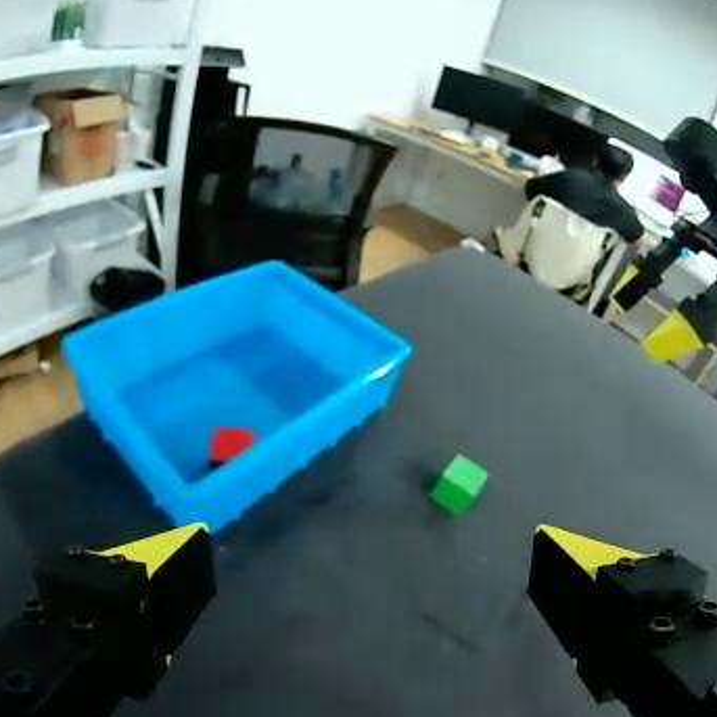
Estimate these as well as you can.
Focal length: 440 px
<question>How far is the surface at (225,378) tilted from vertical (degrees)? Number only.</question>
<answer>89</answer>
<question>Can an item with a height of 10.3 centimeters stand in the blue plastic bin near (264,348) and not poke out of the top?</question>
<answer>No</answer>
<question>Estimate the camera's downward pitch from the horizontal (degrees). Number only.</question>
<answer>36</answer>
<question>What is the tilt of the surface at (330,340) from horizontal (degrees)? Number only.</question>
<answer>89</answer>
